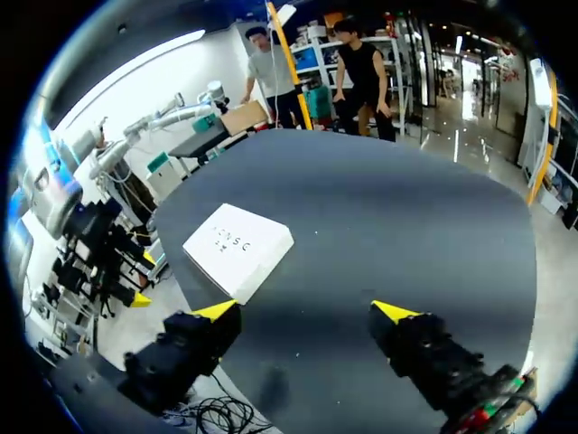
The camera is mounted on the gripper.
> How far apart are the spot at (313,340) and the box at (238,248) in real space, point to point? Answer in a sentence.
The Euclidean distance from the spot at (313,340) to the box at (238,248) measures 0.190 metres.
> How far off is the spot at (295,335) from whoever took this picture? Answer in a sentence.
From the lens, the spot at (295,335) is about 0.231 metres away.
> how far away is the box at (238,248) from the camera in this shot
Answer in a sentence.
The box at (238,248) lies at roughly 0.309 metres from the camera.
> The spot at (328,319) is how far from the camera? Tell me briefly.
The spot at (328,319) is at a depth of 0.236 metres.
> Estimate the real-world distance between the spot at (328,319) and the spot at (295,335). Answer in a sentence.
The segment joining the spot at (328,319) and the spot at (295,335) has a length of 0.050 metres.
> Along the viewing direction, how far away is the spot at (439,285)? Answer in a sentence.
The camera is separated from the spot at (439,285) by 0.218 metres.
